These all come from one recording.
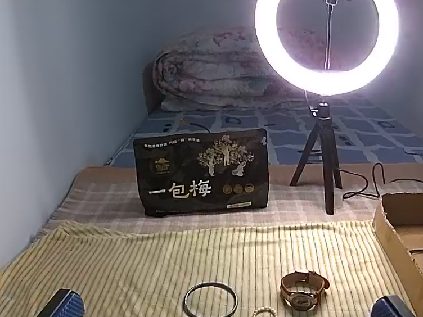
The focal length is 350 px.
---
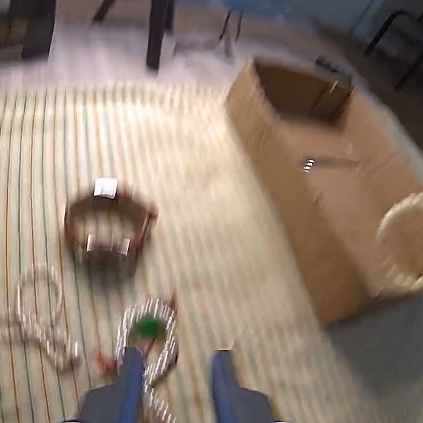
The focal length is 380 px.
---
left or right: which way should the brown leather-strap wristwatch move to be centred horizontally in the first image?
left

